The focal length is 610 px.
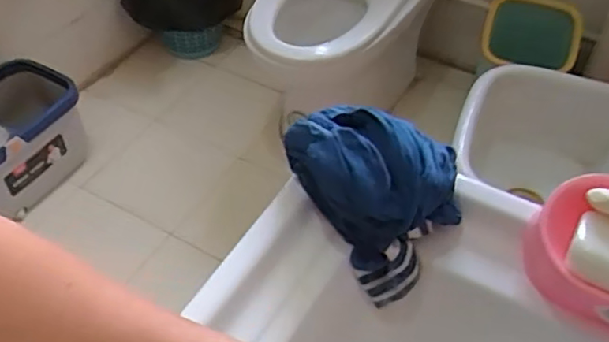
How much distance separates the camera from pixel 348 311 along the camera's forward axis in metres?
0.560

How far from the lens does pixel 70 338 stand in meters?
0.328

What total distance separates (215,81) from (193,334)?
5.252 feet

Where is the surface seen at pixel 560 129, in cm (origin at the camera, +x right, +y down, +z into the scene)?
(57.9, -9.4, 137.1)

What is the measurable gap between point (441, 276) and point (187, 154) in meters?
1.342

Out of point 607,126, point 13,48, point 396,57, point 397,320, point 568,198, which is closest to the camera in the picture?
point 568,198

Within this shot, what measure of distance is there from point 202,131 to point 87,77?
473mm

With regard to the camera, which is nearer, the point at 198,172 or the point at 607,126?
the point at 607,126

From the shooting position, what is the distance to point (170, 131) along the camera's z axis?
1812 mm

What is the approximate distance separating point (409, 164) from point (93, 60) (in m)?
1.673

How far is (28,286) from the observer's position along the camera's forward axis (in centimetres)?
32.0

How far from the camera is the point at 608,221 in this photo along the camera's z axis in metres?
0.480

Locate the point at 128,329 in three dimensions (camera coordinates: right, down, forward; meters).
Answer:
(-0.099, 0.089, 0.339)

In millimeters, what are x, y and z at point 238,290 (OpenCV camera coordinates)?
(-56, 102, 519)

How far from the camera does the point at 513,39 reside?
1724 mm

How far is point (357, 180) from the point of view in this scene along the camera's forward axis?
51.0cm

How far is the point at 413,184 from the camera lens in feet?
1.663

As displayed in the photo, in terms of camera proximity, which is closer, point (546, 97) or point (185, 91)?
point (546, 97)

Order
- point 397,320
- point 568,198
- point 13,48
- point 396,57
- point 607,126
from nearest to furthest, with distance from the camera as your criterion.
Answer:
point 568,198, point 397,320, point 607,126, point 13,48, point 396,57

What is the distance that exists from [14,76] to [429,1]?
46.66 inches

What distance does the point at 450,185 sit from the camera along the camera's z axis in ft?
1.752

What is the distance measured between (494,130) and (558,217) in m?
0.978

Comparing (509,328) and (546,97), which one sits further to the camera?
(546,97)
